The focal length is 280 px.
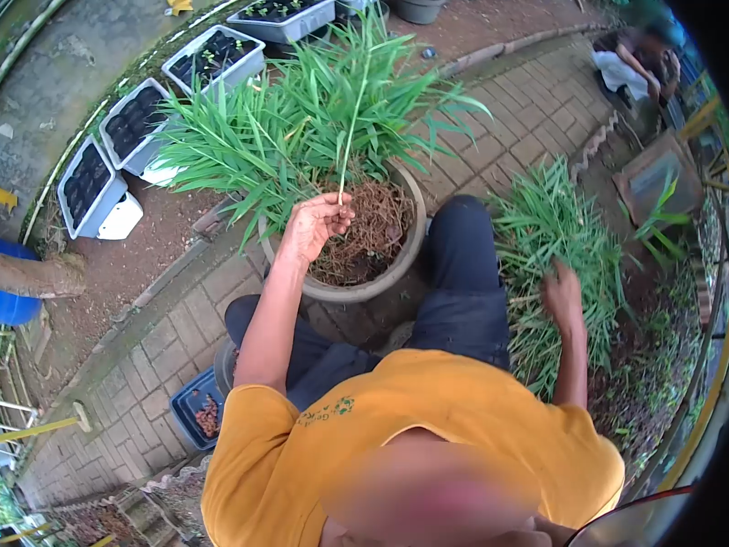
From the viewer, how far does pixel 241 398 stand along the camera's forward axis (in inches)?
12.30

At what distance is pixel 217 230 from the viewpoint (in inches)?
36.83

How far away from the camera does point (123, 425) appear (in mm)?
806

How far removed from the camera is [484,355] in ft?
1.480

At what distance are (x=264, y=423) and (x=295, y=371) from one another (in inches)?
8.28

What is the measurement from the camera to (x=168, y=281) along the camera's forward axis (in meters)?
0.913

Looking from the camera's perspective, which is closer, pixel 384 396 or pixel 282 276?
pixel 384 396

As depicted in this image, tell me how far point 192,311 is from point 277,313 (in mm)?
742

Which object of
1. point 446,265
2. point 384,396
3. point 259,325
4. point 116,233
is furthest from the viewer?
point 116,233

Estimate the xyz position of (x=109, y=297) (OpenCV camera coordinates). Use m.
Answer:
(-1.118, 0.115, 0.852)

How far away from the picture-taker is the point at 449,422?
0.711ft

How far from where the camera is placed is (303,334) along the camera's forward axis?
48.9 centimetres

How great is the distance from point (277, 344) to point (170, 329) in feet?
2.726

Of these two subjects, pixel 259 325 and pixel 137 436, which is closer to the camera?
pixel 259 325

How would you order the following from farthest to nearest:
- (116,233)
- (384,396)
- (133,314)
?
(133,314), (116,233), (384,396)

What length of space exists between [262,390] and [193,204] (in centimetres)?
87.1

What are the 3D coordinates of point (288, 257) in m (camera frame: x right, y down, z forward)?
(-0.112, -0.023, 0.402)

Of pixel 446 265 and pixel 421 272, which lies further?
pixel 421 272

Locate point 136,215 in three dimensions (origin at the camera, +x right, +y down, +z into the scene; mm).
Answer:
(-904, -235, 828)

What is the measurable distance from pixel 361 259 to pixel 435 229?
269 millimetres

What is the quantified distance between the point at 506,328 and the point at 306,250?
15.62 inches

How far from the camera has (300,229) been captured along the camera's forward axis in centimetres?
39.5

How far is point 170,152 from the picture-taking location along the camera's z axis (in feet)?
1.482
